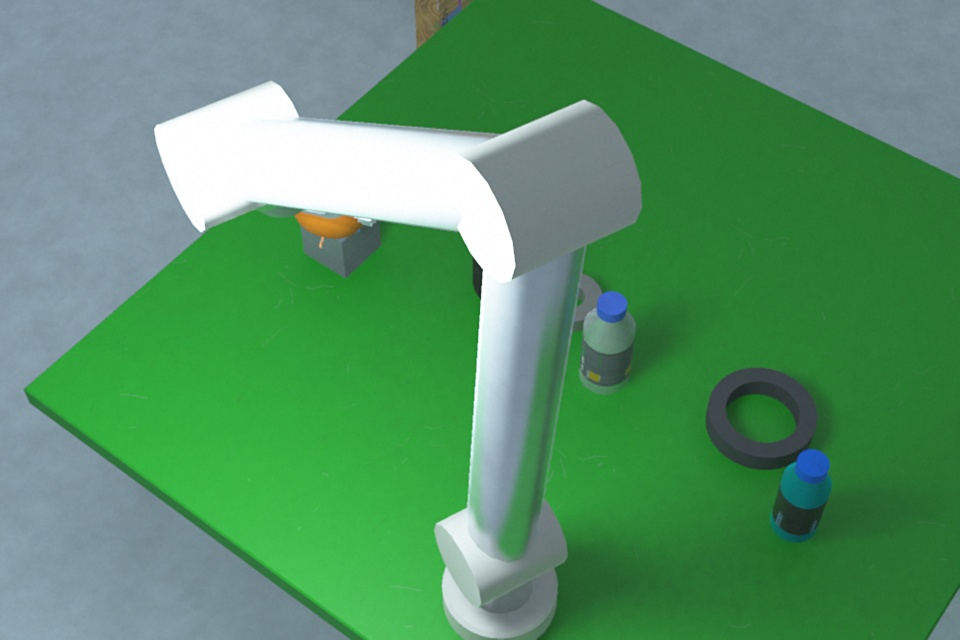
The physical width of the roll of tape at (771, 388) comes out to 0.4 feet.
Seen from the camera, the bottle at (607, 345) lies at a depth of 4.9 feet.
